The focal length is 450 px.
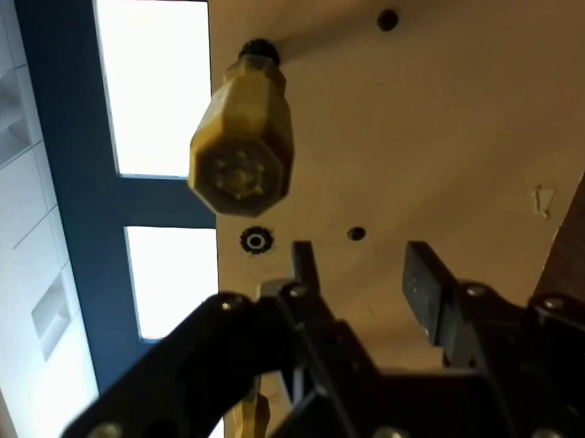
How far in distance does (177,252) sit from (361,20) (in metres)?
4.350

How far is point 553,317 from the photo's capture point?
0.381ft

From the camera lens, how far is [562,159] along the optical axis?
34.5 cm

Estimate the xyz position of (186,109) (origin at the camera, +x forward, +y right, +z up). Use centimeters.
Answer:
(364.6, -87.5, 89.9)

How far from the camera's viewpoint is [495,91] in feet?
1.041

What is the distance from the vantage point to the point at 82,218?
4233 millimetres

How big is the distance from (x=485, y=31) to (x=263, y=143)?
23.2cm

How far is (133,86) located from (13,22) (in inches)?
39.60

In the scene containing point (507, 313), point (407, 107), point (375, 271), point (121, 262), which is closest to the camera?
point (507, 313)

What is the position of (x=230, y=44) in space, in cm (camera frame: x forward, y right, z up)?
(29.3, -4.1, 11.5)

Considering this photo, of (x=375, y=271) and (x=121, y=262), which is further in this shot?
(x=121, y=262)

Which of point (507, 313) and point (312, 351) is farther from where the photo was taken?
point (507, 313)

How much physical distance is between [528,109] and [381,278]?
0.172 m

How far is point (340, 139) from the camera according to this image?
1.083ft

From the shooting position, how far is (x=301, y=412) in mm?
86

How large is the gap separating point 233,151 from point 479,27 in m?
0.235

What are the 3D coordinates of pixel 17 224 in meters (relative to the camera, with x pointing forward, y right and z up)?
(3.475, -2.181, -0.046)

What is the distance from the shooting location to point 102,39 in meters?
3.427

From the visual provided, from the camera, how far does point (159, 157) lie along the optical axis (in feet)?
12.718

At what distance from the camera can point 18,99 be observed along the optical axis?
347.8 cm

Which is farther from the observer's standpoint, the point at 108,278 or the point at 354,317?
the point at 108,278

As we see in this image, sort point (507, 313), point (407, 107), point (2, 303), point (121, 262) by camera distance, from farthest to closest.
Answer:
point (121, 262) > point (2, 303) > point (407, 107) > point (507, 313)

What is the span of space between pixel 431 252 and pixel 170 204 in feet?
13.637
